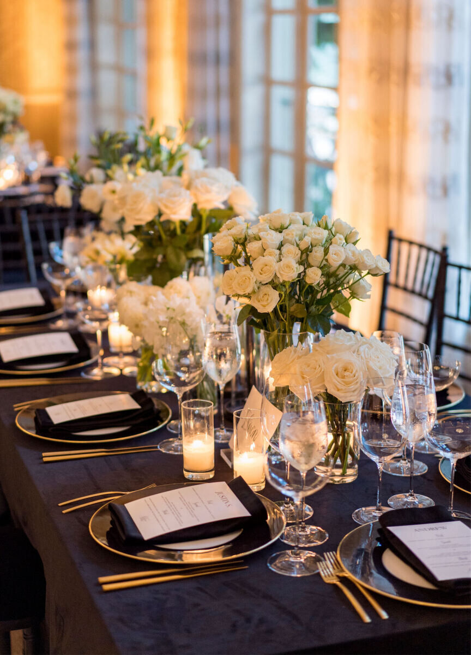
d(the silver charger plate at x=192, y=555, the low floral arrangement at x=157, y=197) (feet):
3
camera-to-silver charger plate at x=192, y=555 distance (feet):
7
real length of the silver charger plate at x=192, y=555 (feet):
1
